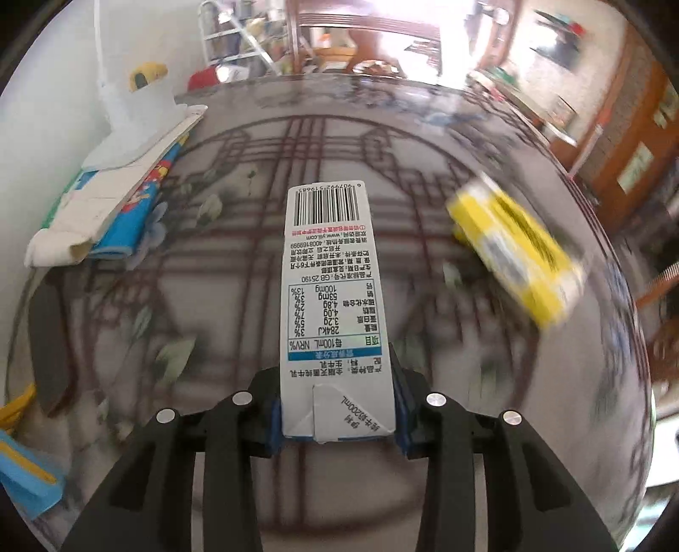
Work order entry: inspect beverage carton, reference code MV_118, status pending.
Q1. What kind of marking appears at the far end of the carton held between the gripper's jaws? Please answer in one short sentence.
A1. A barcode is printed there.

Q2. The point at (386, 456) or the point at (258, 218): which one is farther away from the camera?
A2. point at (258, 218)

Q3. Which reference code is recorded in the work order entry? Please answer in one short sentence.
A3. The recorded reference code is MV_118.

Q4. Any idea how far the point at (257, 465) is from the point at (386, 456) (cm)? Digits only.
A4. 7.5

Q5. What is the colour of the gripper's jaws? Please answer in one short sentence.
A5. The gripper's jaws are black.

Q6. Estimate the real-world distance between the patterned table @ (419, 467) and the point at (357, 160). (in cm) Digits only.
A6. 26.8

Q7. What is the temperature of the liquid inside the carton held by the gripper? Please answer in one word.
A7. Unknown

